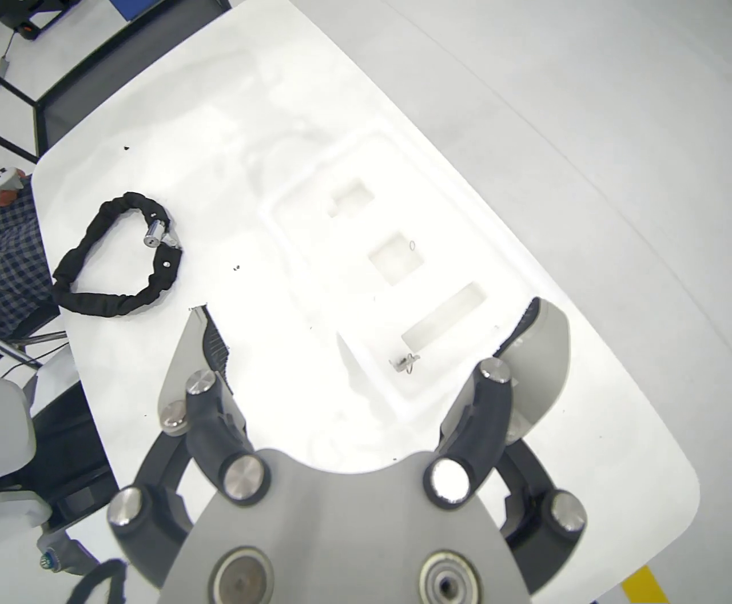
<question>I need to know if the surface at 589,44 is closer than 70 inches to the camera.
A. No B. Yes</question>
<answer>B.</answer>
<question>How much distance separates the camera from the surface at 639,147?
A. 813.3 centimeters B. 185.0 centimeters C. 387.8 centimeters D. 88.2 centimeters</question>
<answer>D.</answer>
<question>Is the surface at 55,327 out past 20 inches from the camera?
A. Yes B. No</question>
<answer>A.</answer>
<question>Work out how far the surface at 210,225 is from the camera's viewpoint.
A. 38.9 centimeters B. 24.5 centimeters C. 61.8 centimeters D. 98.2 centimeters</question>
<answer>A.</answer>
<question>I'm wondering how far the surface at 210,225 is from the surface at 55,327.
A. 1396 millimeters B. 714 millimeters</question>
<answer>B.</answer>
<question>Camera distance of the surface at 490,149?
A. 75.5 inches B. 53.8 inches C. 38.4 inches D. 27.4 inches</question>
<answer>C.</answer>
